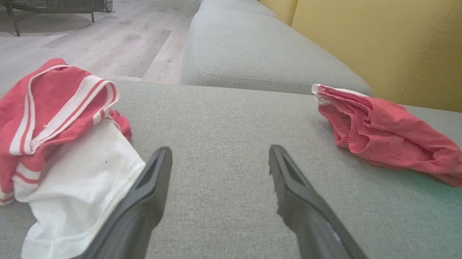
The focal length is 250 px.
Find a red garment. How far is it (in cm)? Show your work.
Pixel: (390, 138)
Endpoints: (387, 166), (404, 108)
Apparent size = √((404 - 387)² + (166 - 108)²) = 60 px
True size ≈ 7.3 cm
Depth = focal length · true size / apparent size = 250 · 7.3 / 60 = 30.4 cm
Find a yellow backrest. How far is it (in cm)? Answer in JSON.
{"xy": [426, 27], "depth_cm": 62.3}
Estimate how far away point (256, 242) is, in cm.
21.2
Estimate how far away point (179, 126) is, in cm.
33.4
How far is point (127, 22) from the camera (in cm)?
240.8
